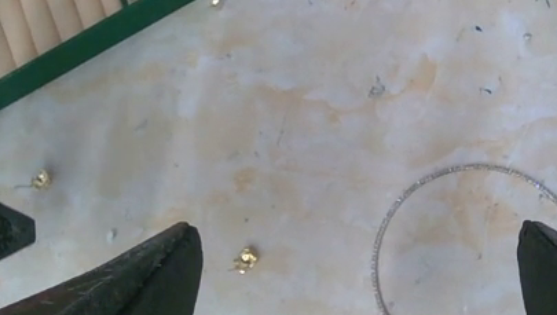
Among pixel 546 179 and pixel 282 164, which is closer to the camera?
pixel 546 179

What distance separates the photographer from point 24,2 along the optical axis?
0.38m

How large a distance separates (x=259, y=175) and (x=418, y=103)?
0.10 metres

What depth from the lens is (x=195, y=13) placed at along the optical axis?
0.36 meters

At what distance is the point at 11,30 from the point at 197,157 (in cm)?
13.7

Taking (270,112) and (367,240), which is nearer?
(367,240)

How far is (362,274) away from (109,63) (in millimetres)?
197

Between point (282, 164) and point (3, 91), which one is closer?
point (282, 164)

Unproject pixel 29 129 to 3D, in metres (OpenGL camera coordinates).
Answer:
(-0.148, 0.017, -0.387)

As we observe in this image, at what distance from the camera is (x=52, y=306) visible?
9.7 centimetres

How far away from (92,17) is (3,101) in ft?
0.27

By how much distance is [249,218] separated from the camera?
33.1 cm

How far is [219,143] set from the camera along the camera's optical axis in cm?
34.3

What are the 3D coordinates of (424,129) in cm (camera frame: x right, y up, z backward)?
(7.7, 1.4, -30.4)

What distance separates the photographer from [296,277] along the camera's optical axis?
31.7cm

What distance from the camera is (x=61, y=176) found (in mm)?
375

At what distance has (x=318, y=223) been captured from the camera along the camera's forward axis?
31.7 cm

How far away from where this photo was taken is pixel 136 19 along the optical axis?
360 mm

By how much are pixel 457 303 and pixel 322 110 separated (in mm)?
123

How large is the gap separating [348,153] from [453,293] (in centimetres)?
9.0

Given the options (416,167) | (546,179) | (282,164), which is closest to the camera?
(546,179)

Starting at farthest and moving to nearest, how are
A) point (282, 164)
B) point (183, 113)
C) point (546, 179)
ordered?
point (183, 113), point (282, 164), point (546, 179)

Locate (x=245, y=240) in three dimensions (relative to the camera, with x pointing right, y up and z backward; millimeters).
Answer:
(-16, -45, -330)
